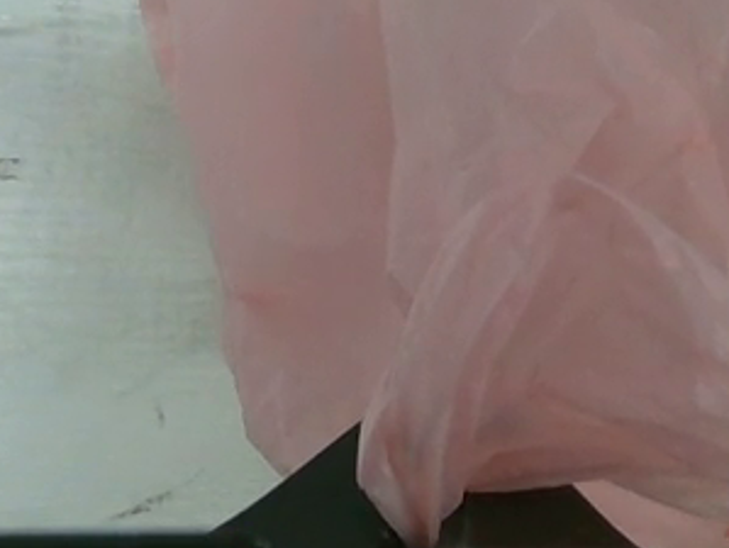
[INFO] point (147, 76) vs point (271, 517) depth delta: 6.8 inches
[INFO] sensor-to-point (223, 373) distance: 11.3 inches
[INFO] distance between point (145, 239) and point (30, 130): 1.6 inches
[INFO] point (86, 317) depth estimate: 10.8 inches
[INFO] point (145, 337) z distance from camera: 11.0 inches
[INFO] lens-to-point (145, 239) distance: 10.7 inches
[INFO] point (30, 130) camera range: 10.1 inches
